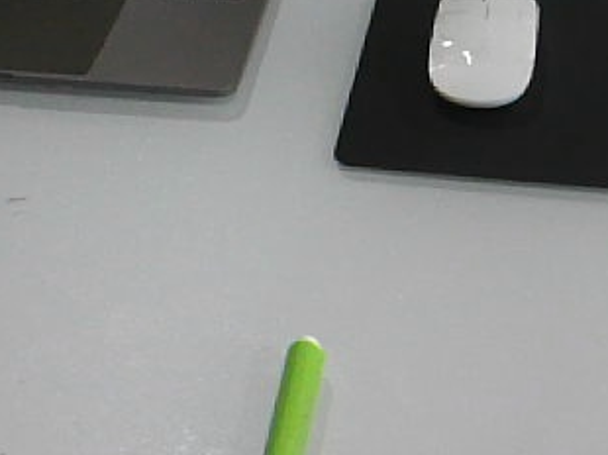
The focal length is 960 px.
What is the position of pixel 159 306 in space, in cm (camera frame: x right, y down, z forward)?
(-6.5, 3.6, 43.9)

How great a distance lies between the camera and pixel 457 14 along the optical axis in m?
0.556

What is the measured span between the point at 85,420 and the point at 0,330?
67mm

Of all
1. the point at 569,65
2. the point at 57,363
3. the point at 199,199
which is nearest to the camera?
the point at 57,363

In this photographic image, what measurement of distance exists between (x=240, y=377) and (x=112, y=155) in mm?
166

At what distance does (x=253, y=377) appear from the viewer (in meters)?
0.408

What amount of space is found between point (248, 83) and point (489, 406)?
9.99 inches

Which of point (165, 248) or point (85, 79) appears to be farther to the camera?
point (85, 79)

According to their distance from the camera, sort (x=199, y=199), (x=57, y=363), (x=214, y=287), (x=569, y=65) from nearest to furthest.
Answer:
(x=57, y=363) → (x=214, y=287) → (x=199, y=199) → (x=569, y=65)

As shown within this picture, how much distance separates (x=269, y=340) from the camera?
0.422 metres

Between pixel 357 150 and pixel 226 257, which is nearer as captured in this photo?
pixel 226 257

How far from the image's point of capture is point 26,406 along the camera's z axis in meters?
0.403

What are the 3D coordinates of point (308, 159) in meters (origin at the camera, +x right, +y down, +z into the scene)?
(0.003, -0.035, 0.508)

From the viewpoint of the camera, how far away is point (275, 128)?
52.9cm

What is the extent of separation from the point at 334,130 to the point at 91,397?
20.2 centimetres

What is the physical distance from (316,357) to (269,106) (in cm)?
19.2

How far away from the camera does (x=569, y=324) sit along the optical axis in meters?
0.419

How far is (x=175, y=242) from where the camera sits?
18.45 inches

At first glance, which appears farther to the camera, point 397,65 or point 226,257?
point 397,65

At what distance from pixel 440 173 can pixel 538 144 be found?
57 millimetres

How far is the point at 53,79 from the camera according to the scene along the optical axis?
0.557 metres

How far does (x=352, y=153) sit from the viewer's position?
507 millimetres

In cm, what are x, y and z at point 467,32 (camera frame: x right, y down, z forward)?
(9.2, -10.9, 54.5)
